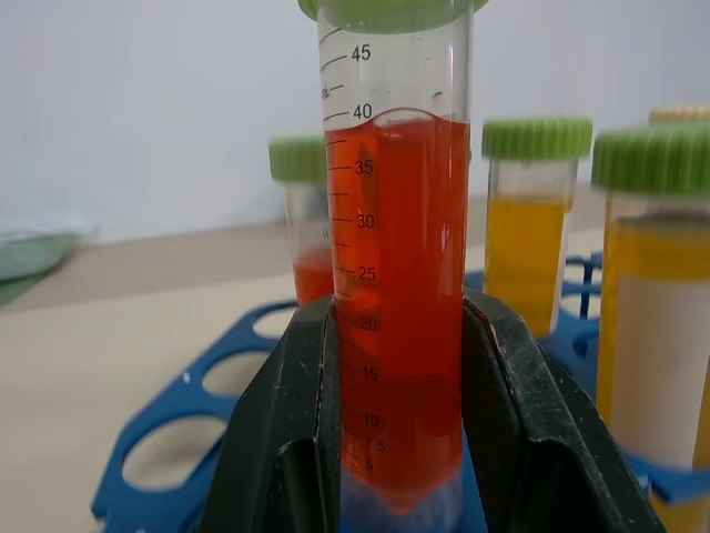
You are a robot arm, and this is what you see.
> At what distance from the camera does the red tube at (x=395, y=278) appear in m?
around 0.07 m
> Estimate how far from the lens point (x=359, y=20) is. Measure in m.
around 0.07 m
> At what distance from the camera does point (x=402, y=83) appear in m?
around 0.07 m
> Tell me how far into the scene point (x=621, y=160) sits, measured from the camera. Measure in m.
around 0.09 m
